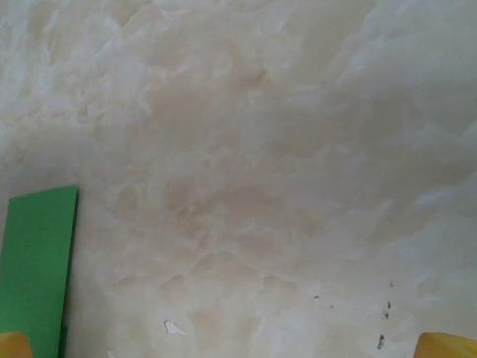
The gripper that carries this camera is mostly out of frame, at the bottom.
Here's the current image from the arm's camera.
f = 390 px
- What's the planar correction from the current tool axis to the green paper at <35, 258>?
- 146 millimeters left / 98 millimeters down
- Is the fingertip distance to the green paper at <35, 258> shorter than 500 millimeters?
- yes
